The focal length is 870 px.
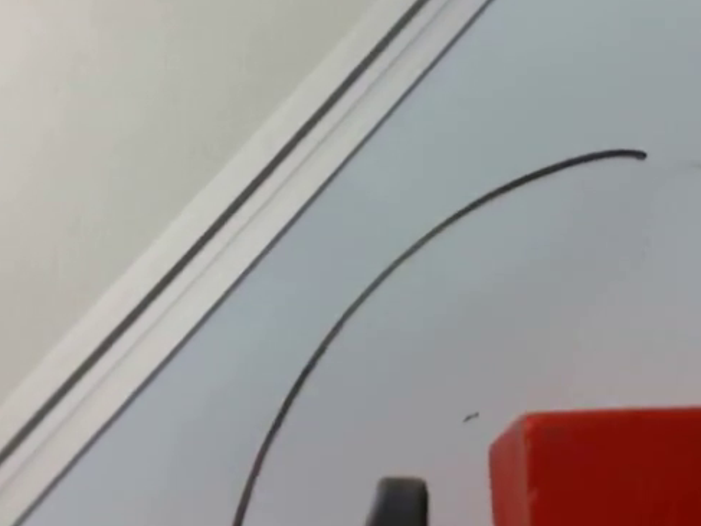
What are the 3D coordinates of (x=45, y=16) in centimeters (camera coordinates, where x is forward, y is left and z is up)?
(19.7, 6.6, 5.3)

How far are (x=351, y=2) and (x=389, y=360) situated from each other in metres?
0.080

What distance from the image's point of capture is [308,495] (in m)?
0.159

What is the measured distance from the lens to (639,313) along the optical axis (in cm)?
16.5

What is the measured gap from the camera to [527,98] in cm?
18.1

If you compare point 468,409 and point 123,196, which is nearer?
point 468,409

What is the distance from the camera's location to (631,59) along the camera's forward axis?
0.182 metres

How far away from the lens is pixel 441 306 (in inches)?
6.62

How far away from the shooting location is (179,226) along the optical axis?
0.588 feet

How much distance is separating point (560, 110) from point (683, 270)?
0.133 feet

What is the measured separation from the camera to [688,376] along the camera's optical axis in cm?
16.1

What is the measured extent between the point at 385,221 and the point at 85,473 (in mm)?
74

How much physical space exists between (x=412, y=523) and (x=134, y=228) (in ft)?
0.335

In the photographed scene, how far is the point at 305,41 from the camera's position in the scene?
0.192 metres

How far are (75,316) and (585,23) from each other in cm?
12.0

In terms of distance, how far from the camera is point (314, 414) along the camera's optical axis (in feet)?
0.537

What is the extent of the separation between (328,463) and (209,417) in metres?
0.024

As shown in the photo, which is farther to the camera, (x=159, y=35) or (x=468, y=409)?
(x=159, y=35)

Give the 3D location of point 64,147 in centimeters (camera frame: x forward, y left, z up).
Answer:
(18.7, 5.9, 2.4)

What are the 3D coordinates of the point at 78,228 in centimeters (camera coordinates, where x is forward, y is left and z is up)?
(18.2, 5.5, 0.7)
